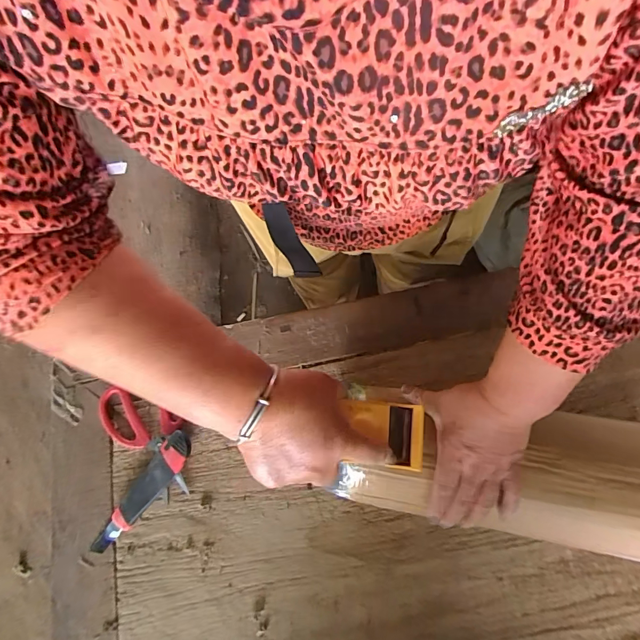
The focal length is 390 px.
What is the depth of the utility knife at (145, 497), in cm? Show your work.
Opposite edges: (178, 430), (101, 553)
Physical size across the view ≈ 19.6 cm
Apparent size = sqrt((178 - 101)^2 + (553 - 430)^2) = 145 px
Distance = focal length * physical size / apparent size = 390 * 19.6 / 145 = 52.7 cm
